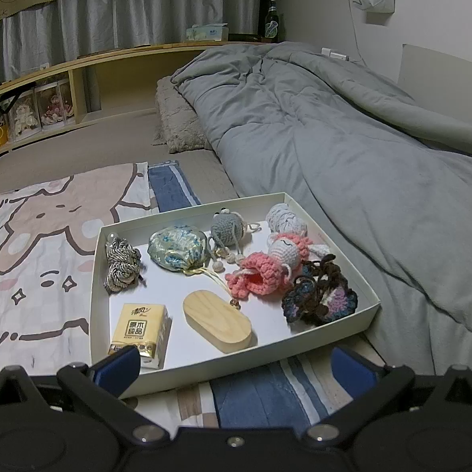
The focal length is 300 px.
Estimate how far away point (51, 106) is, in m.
0.970
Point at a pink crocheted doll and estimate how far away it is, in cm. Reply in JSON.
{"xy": [264, 273], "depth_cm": 35.2}
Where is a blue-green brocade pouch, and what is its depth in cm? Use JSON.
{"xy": [178, 249], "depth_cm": 41.2}
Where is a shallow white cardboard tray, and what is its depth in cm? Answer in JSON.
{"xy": [372, 295], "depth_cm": 32.4}
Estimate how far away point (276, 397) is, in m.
0.288
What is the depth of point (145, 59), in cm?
109.3
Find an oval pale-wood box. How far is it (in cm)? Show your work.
Pixel: (218, 327)
Edge pixels: (204, 338), (232, 305)
Apparent size = √((232 - 204)² + (338 - 305)²) = 43 px
Real size ≈ 4.9 cm
Distance from the camera = focal length · real size / apparent size = 300 · 4.9 / 43 = 34.2 cm
